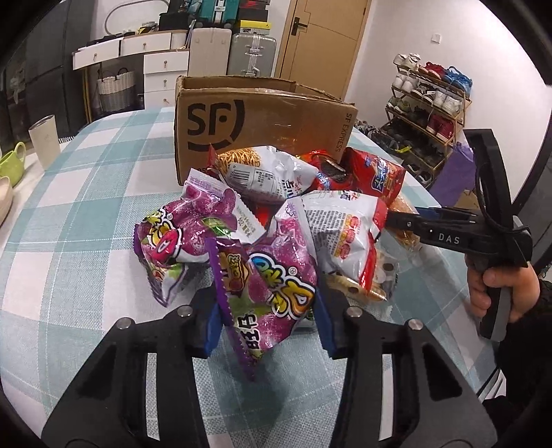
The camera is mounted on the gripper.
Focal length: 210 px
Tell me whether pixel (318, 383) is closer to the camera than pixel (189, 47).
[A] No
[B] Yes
B
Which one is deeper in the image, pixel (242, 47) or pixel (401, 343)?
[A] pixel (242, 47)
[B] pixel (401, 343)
A
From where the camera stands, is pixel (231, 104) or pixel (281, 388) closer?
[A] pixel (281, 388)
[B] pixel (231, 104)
A
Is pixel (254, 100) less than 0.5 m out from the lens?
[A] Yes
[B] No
A
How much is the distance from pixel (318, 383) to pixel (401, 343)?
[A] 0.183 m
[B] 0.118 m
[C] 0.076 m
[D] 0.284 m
B
